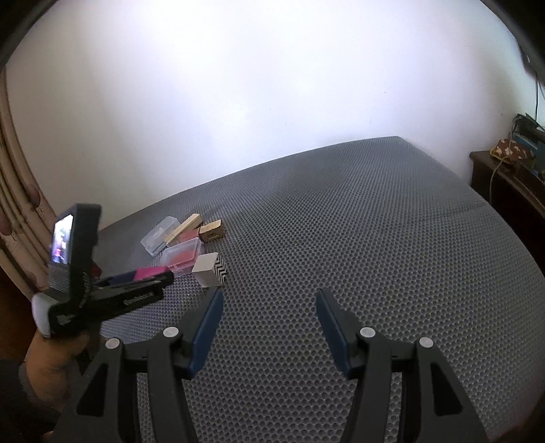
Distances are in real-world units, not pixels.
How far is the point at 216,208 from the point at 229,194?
0.049 m

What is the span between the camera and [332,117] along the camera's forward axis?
0.452 m

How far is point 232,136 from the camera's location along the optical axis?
19.79 inches

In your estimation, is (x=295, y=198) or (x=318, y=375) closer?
(x=318, y=375)

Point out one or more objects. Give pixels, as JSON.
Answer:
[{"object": "pink block", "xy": [149, 273]}, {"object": "curtain", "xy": [17, 204]}, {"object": "dark wooden cabinet", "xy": [510, 184]}]

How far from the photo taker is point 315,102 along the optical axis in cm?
43.3

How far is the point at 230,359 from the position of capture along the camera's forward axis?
177 millimetres

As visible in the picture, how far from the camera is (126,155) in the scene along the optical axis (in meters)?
0.527

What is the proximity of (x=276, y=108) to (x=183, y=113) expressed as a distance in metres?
0.247

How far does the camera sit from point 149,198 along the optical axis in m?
0.627

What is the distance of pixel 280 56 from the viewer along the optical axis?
1.190ft

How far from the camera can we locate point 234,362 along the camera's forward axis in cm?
17.5

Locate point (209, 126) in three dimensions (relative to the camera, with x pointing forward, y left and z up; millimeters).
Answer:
(486, 156, 282)

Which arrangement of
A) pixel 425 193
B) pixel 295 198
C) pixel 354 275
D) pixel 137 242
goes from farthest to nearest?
pixel 137 242
pixel 295 198
pixel 425 193
pixel 354 275

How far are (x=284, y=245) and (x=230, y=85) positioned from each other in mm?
421

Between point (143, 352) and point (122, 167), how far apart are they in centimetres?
71.2

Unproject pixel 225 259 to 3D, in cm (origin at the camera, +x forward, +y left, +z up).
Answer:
(29.3, 6.3, -3.7)

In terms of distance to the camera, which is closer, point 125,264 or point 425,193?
point 425,193
